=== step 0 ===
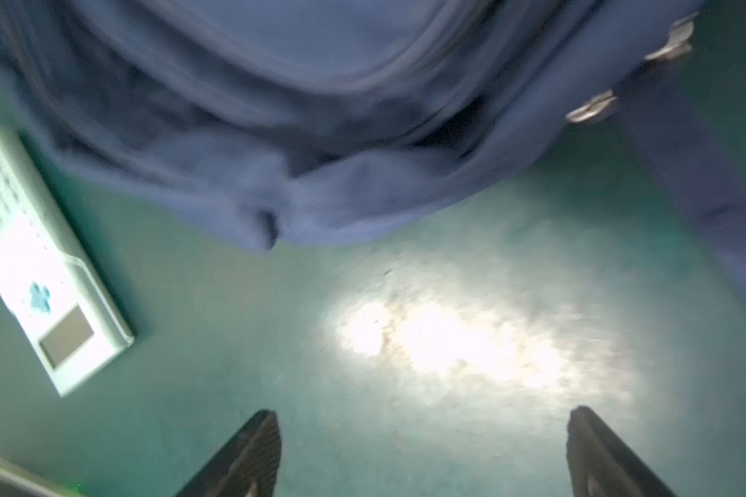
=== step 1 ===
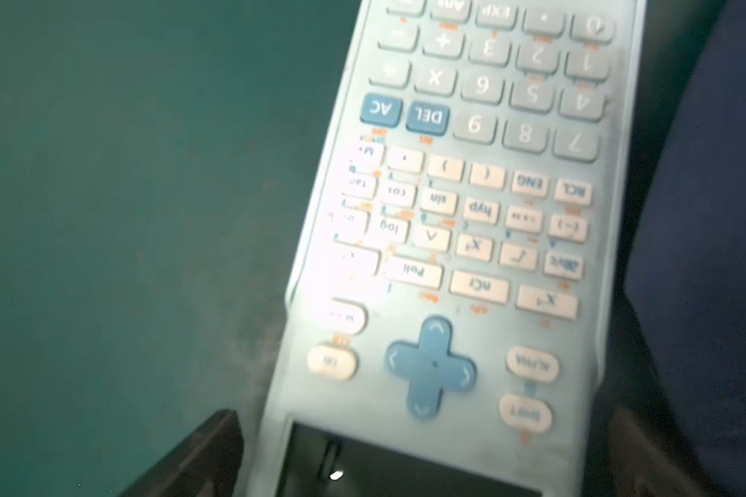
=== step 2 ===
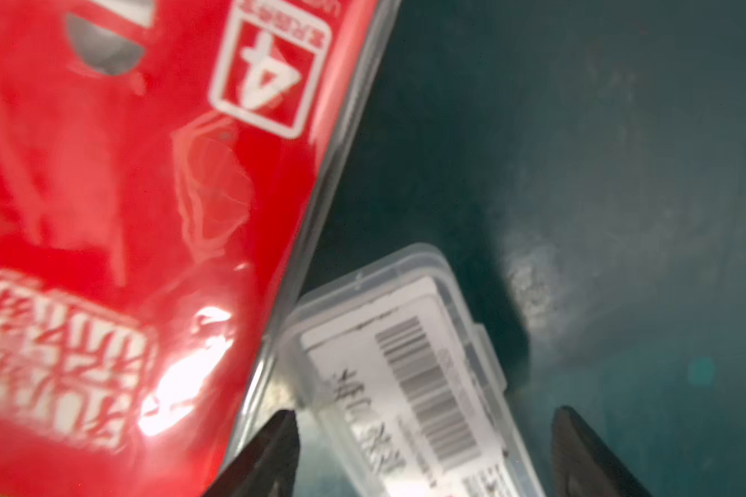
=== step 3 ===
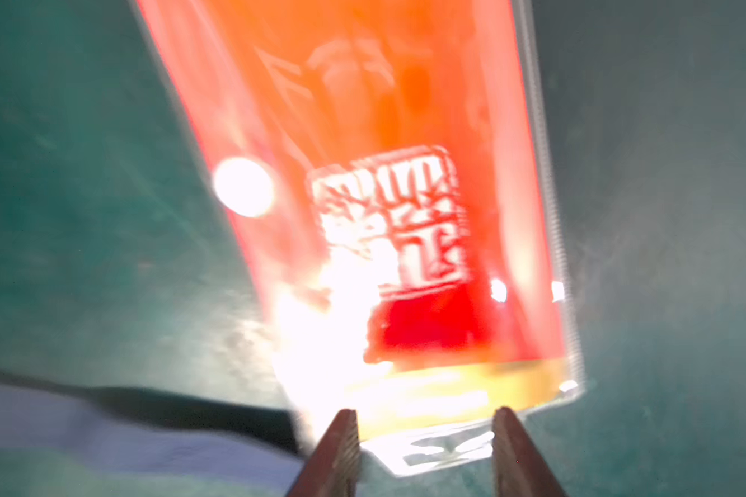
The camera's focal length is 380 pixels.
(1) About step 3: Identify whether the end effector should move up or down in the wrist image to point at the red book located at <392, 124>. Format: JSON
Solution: {"answer": "up"}
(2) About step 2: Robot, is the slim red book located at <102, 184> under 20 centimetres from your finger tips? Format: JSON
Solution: {"answer": true}
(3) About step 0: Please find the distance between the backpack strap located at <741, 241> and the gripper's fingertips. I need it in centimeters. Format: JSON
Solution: {"answer_cm": 14.8}
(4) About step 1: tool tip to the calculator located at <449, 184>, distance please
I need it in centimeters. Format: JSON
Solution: {"answer_cm": 6.2}
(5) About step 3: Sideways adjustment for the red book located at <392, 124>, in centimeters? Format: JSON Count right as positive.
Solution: {"right_cm": -0.4}
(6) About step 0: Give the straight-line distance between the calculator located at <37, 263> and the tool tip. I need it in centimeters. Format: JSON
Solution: {"answer_cm": 31.1}
